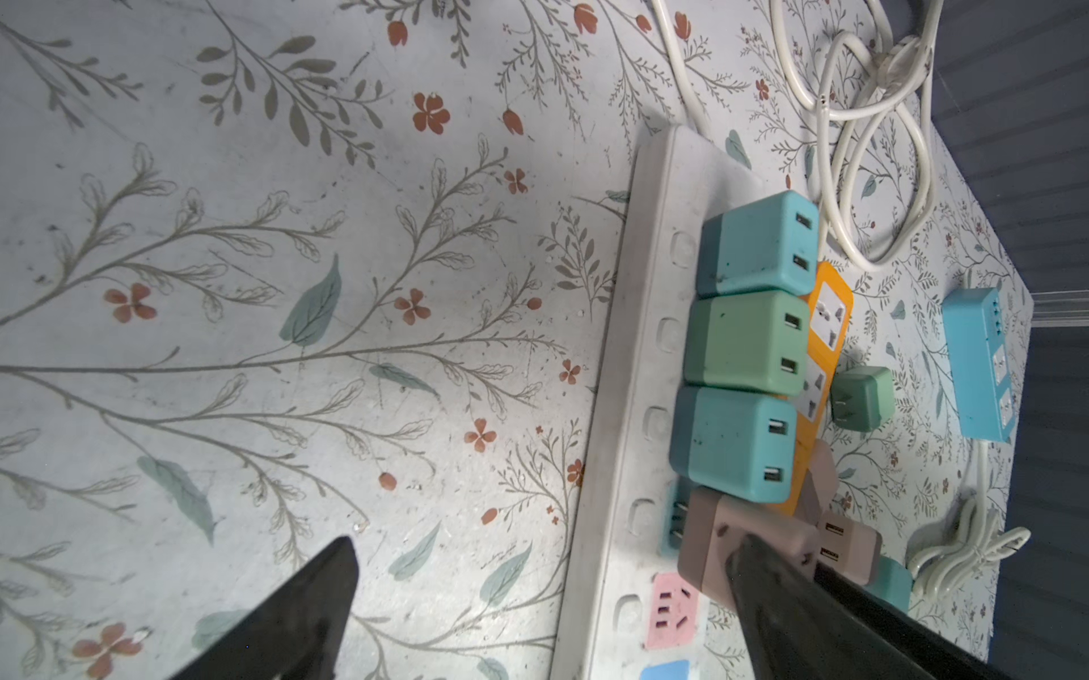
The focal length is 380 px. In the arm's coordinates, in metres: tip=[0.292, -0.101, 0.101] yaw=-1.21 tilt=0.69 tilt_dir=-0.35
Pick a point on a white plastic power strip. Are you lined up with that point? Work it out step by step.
White plastic power strip: pixel (689, 182)
Spot straight below the gripper: (451, 465)
Gap right in the image ≈ 0.114 m
Gap up in the image ≈ 0.130 m
Image right, in the arm's axes = (cos(yaw), sin(yaw)) = (cos(-1.21), sin(-1.21)) = (0.353, -0.936)
Image up, in the arm's axes = (-sin(yaw), cos(yaw)) = (0.936, 0.353)
Move = gap right × image right + gap up × image up = 0.114 × (0.353, -0.936) + 0.130 × (0.936, 0.353) = (0.162, -0.061) m
Goal = tip + move = (0.292, -0.101) + (0.162, -0.061) = (0.454, -0.162) m
Distance to move = √(0.162² + (-0.061)²) = 0.173 m
Lined up (within 0.02 m)? 0.173 ≥ 0.02, so no
